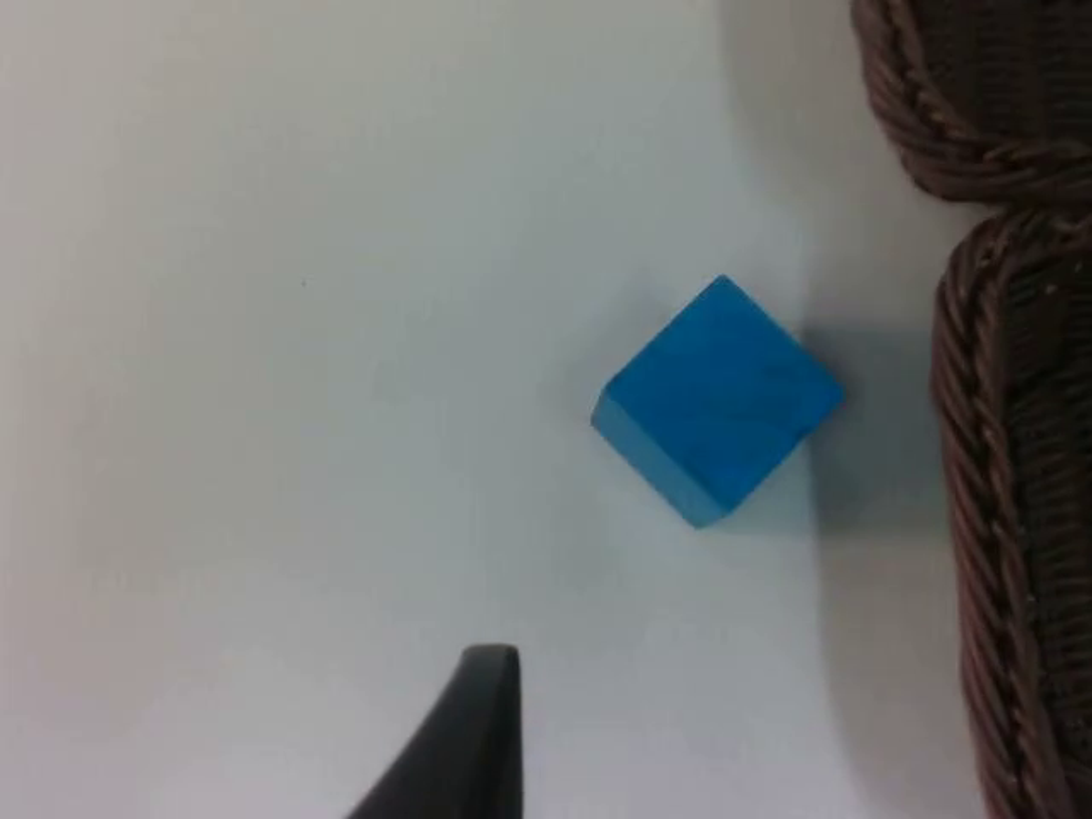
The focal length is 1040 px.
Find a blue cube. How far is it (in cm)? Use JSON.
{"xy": [717, 401], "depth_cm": 28.7}
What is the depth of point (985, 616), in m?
0.265
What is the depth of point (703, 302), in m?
0.293
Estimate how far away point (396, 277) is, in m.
0.342
